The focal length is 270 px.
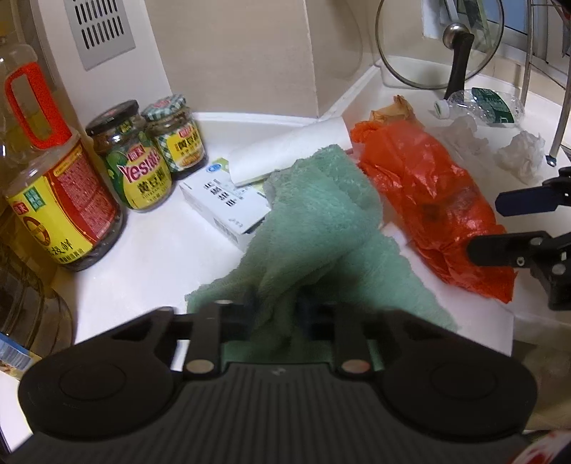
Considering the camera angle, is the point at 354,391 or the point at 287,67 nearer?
the point at 354,391

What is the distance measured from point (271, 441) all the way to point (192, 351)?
37mm

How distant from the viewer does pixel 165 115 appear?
269 millimetres

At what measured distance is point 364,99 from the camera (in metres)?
0.354

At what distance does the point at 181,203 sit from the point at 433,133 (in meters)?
0.313

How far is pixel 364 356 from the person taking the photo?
0.063 m

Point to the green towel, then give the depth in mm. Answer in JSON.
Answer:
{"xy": [321, 228], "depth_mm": 152}

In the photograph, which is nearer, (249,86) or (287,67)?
(287,67)

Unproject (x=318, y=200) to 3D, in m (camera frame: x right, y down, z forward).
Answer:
(0.024, -0.014, 0.156)

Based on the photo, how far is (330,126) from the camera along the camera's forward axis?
210 millimetres

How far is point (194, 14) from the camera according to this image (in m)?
0.227

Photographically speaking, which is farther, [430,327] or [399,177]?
[399,177]

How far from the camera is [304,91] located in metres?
0.247

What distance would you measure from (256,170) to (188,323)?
0.546 feet

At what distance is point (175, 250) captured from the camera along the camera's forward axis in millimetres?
245

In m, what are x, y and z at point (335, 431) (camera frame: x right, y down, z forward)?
(0.011, 0.040, 0.039)

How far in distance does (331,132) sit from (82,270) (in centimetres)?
30.0

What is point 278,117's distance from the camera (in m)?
0.284
